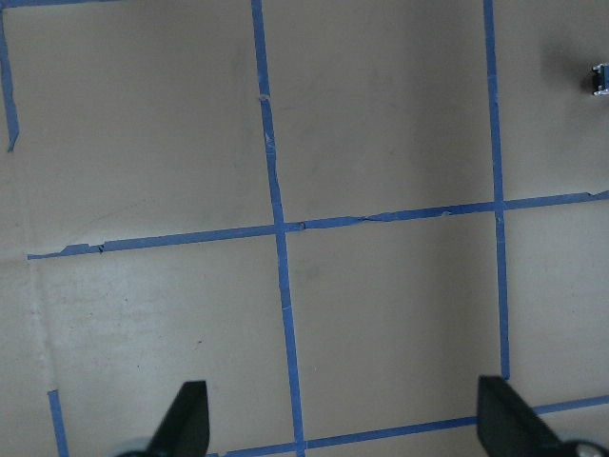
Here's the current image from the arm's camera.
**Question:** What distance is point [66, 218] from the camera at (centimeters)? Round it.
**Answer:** around 44 cm

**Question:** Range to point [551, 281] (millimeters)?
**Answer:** around 495 mm

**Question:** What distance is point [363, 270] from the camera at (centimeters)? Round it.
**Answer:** around 47 cm

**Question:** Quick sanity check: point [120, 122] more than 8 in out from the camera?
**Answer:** yep

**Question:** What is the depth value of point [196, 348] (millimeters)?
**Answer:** around 462 mm

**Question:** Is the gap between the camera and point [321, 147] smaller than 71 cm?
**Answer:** yep

